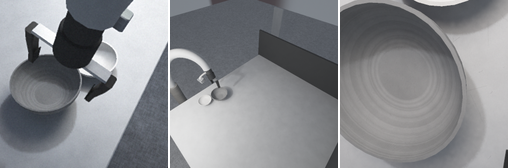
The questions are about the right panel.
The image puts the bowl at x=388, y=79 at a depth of 0.221m.
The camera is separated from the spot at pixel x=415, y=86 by 0.213m.
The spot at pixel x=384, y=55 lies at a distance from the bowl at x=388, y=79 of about 0.026m.
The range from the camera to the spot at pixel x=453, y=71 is 0.178m.
